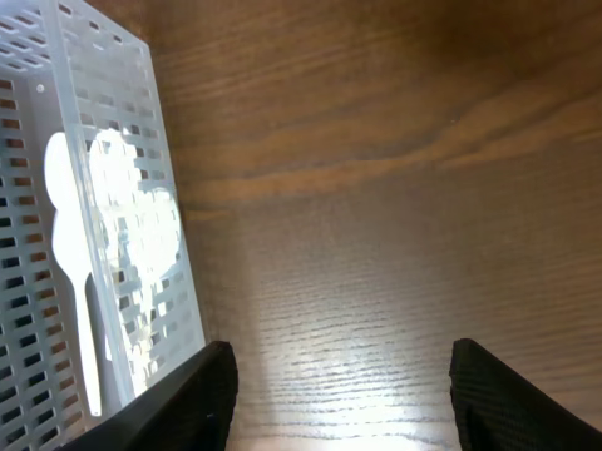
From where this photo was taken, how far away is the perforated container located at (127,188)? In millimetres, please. 249mm
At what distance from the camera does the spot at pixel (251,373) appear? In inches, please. 11.5in
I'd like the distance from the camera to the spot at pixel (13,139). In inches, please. 11.8in
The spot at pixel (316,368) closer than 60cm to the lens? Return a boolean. true
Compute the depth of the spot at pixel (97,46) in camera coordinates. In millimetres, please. 241mm
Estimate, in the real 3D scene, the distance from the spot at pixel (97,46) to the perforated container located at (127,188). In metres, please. 0.082m
